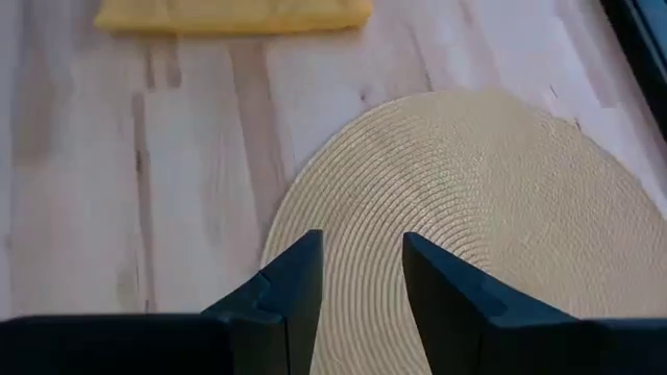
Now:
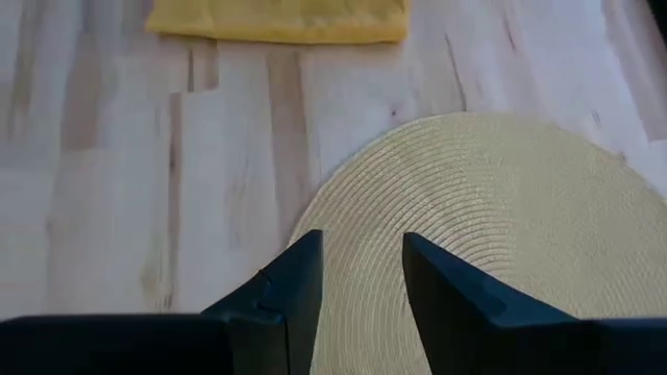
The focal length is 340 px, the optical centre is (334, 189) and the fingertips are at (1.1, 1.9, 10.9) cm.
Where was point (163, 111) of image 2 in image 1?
[125, 113]
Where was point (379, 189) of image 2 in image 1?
[355, 173]
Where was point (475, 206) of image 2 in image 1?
[448, 183]
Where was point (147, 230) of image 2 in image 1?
[119, 234]
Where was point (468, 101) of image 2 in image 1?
[433, 81]
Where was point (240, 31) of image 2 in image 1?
[199, 25]
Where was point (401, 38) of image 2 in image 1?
[363, 21]
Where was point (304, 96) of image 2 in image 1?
[271, 87]
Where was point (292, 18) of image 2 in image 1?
[254, 8]
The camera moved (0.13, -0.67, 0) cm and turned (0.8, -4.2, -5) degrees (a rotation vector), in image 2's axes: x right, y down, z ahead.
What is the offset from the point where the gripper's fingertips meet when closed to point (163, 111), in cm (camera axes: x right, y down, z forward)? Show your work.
Same point in image 1: (125, 113)
Lens distortion: small
Without the rotation = (125, 113) rotated by (-0.8, 4.2, 5) degrees = (165, 105)
Parallax in y = 105 - 111 = -6 px, too small to triangulate
Depth ≈ 29.4 cm
Right of the camera ≈ -15.0 cm
Down from the camera ≈ -6.7 cm
Offset = (right, down, depth) - fingertips = (-15.0, -6.7, 29.4) - (1.1, 1.9, 10.9) = (-16.1, -8.6, 18.5) cm
Between the fingers? no
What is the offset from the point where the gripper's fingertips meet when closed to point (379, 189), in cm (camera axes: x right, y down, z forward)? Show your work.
Same point in image 1: (355, 173)
Lens distortion: small
Without the rotation = (355, 173) rotated by (-0.8, 4.2, 5) degrees = (381, 181)
Parallax in y = 181 - 189 = -8 px, too small to triangulate
Depth ≈ 28.4 cm
Right of the camera = (x - centre x) × depth / focal length = (379 - 334) × 28.4 / 340 = 3.8 cm
Down from the camera = (y - centre y) × depth / focal length = (189 - 189) × 28.4 / 340 = 0.0 cm
Offset = (right, down, depth) - fingertips = (3.8, 0.0, 28.4) - (1.1, 1.9, 10.9) = (2.7, -1.9, 17.5) cm
Between the fingers? no
